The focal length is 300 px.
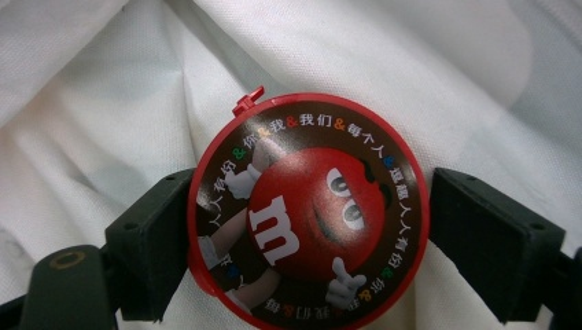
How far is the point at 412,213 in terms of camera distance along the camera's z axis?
78 mm

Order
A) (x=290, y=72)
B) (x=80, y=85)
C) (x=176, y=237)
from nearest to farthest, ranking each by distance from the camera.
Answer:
(x=176, y=237)
(x=290, y=72)
(x=80, y=85)

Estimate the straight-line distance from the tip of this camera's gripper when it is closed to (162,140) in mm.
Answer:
68

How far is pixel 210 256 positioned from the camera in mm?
75

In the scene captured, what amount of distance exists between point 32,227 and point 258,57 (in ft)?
0.386

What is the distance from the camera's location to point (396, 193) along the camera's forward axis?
78mm

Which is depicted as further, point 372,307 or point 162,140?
point 162,140

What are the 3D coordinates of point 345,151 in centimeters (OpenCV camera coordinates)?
(1.4, -0.3, 7.8)

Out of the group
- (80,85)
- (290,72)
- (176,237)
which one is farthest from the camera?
(80,85)

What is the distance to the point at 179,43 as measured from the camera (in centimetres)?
14.7

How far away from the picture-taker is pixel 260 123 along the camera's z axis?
0.258 feet

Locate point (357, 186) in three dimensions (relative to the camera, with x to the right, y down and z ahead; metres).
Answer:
(0.017, 0.006, 0.077)

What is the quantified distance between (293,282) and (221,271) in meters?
0.018

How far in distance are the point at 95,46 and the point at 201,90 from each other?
0.151 feet

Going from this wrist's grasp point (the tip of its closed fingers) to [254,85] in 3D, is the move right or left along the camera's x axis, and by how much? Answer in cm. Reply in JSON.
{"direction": "left", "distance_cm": 2.6}

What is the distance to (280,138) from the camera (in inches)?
3.06

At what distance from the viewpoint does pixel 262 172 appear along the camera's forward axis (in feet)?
0.249

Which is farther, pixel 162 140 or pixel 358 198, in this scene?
pixel 162 140

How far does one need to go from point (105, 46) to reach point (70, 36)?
0.064 ft

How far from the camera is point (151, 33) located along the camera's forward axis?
0.438 feet

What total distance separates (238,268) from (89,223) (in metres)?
0.082

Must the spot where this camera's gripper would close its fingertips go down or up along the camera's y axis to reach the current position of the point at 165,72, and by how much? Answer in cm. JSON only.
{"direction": "up", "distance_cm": 5.1}

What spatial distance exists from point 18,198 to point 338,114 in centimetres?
13.7

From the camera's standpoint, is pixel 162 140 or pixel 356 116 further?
pixel 162 140

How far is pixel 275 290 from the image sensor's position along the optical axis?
7.4 centimetres

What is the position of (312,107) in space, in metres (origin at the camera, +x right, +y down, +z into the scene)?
(0.006, -0.015, 0.080)

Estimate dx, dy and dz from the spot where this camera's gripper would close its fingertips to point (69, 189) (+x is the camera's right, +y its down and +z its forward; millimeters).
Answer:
(-100, 4, 10)
